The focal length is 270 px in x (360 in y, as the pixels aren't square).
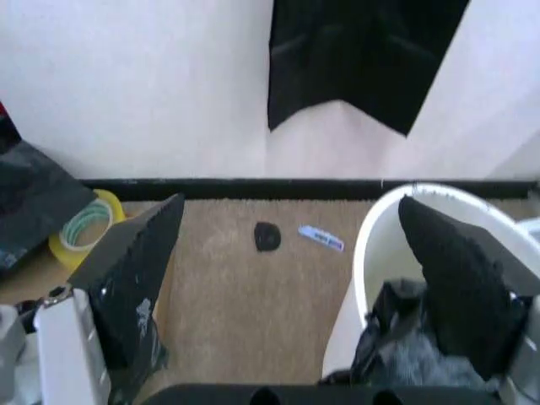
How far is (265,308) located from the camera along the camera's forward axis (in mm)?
553

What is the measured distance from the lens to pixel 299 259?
2.013 feet

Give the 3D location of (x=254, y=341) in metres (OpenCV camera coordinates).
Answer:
(-0.027, 0.194, 0.521)

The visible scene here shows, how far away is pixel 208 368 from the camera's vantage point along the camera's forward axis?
0.492m

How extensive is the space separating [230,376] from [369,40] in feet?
1.620

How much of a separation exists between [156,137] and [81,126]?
0.463 feet

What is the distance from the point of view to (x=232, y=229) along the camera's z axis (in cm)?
63.8

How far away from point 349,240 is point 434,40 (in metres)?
0.350

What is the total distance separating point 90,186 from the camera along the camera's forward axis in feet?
2.038

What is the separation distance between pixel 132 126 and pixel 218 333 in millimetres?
349

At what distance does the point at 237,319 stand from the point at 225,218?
0.188 m

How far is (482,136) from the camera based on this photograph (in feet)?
2.072

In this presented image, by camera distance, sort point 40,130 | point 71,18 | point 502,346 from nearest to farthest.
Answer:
point 502,346 < point 71,18 < point 40,130

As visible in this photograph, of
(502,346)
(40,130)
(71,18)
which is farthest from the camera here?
(40,130)

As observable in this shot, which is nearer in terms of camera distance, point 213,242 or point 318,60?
point 318,60

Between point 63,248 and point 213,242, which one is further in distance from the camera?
point 213,242

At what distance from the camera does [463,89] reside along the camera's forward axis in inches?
21.87

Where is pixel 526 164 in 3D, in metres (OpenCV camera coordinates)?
(0.656, -0.077, 0.696)

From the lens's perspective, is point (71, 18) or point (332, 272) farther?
point (332, 272)

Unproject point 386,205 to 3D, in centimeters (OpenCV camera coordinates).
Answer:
(15.7, 0.1, 36.4)

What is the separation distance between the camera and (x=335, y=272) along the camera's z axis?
604 millimetres

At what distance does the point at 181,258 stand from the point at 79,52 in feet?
1.104

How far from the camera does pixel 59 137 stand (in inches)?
21.50
